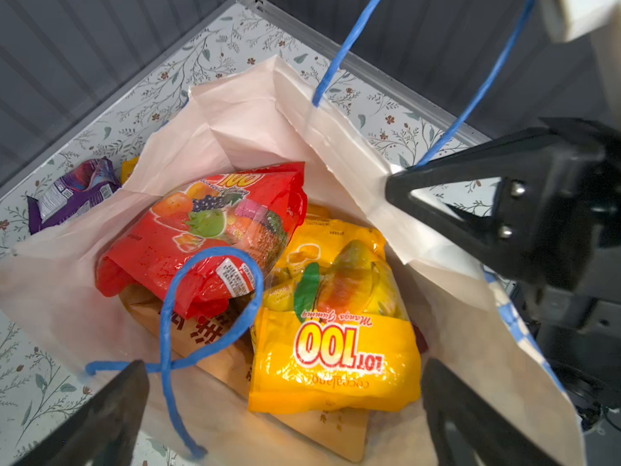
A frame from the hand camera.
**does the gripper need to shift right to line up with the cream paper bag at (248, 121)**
no

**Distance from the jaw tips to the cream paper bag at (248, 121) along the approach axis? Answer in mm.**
181 mm

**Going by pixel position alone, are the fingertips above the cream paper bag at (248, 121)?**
no

